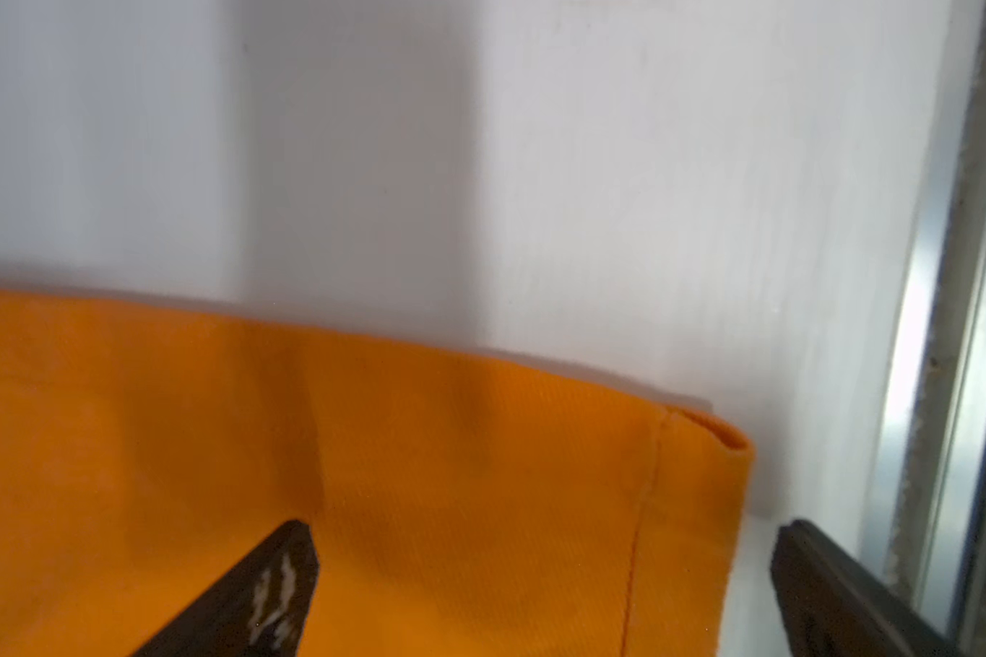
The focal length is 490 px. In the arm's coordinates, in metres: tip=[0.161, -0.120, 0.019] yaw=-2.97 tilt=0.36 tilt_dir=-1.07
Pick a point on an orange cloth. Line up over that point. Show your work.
Orange cloth: at (84, 447)
Spot straight below the gripper: (548, 514)
Error right in the image ≈ -0.110 m
Error up in the image ≈ 0.008 m
Image right, in the arm's axes = (cos(yaw), sin(yaw)) = (cos(-2.97), sin(-2.97)) = (-0.985, -0.171)
Image up, in the arm's axes = (-sin(yaw), cos(yaw)) = (0.171, -0.985)
Move = error right * image right + error up * image up = -0.110 * (-0.985, -0.171) + 0.008 * (0.171, -0.985) = (0.110, 0.011) m
New position = tip + move = (0.161, -0.120) + (0.110, 0.011) = (0.271, -0.109) m
Length of the move = sqrt(0.110^2 + 0.011^2) = 0.111 m
Lined up already (within 0.02 m)? 0.111 >= 0.02, so no
